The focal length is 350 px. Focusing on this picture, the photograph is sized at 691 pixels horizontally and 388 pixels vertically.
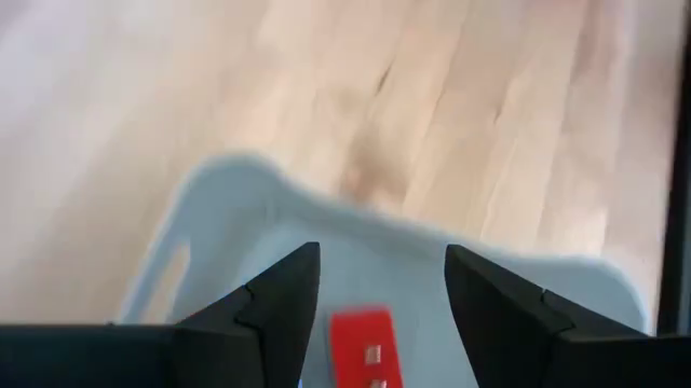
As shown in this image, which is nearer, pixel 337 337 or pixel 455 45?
pixel 337 337

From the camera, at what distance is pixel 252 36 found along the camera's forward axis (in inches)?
9.85

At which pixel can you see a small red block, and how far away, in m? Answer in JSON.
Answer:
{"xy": [362, 344], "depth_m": 0.152}

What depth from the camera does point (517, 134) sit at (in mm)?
258

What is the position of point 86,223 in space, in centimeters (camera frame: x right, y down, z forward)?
(-15.2, 1.5, 20.1)

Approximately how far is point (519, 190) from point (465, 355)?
0.387 feet

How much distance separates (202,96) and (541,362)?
23.7 centimetres

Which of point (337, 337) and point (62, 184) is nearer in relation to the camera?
point (337, 337)

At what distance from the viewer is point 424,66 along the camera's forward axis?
263mm

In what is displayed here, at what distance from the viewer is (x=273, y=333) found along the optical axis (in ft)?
0.209

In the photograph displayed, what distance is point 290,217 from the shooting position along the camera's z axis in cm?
21.8

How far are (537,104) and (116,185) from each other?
0.981 feet

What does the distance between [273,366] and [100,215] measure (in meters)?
0.193

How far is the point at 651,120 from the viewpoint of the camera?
0.279m

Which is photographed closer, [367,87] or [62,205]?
[62,205]

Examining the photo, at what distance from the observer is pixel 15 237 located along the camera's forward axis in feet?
0.637

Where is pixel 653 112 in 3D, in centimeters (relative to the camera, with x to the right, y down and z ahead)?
(24.8, -6.9, 28.1)

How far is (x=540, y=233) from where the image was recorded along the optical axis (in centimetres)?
23.9
